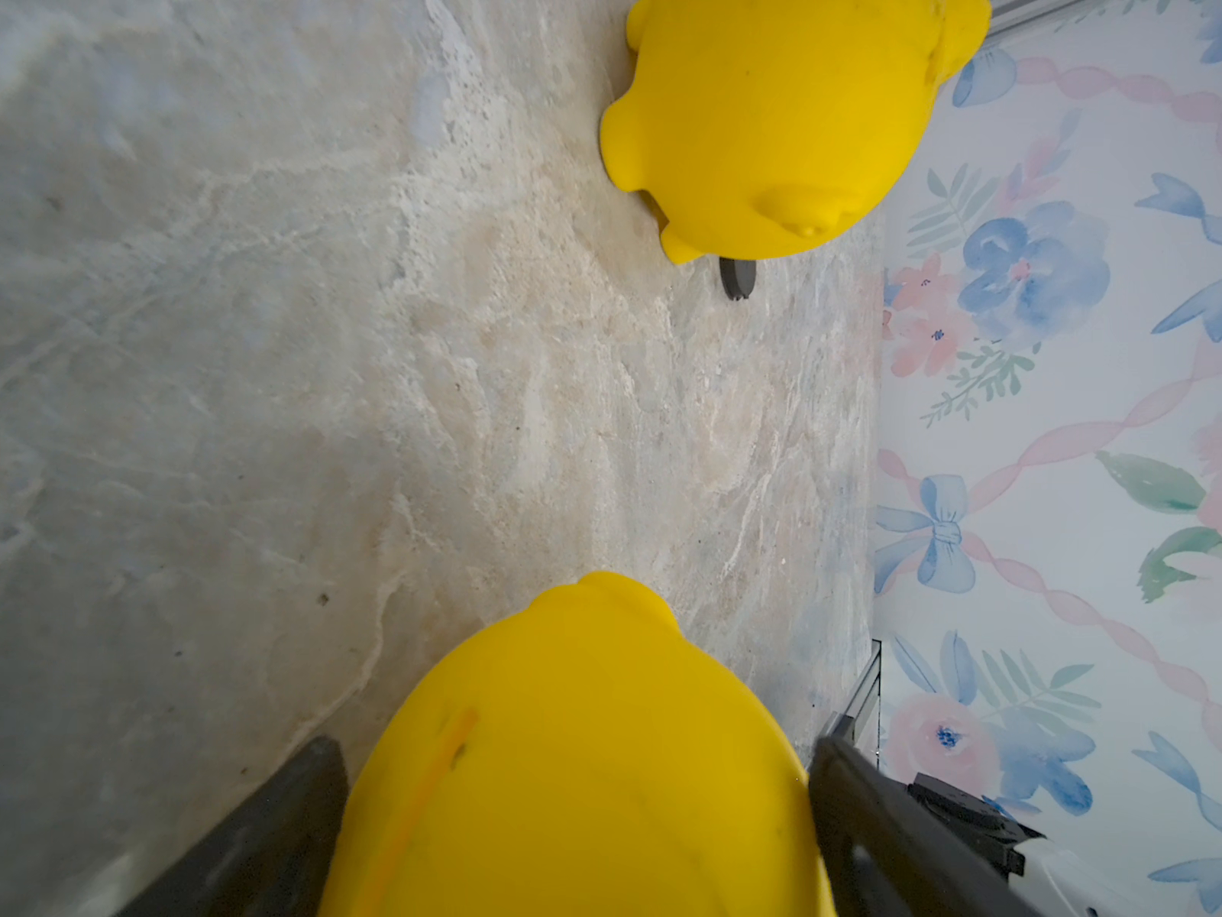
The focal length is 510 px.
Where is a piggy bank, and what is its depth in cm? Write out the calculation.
Pixel: (771, 116)
Endpoints: (600, 131), (922, 131)
Size in pixels = 922 - 600 = 322 px
Real size ≈ 10.3 cm
Depth = focal length × real size / size in pixels = 510 × 10.3 / 322 = 16.3 cm
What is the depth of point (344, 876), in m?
0.083
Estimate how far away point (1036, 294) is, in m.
0.586
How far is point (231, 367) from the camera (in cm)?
10.1
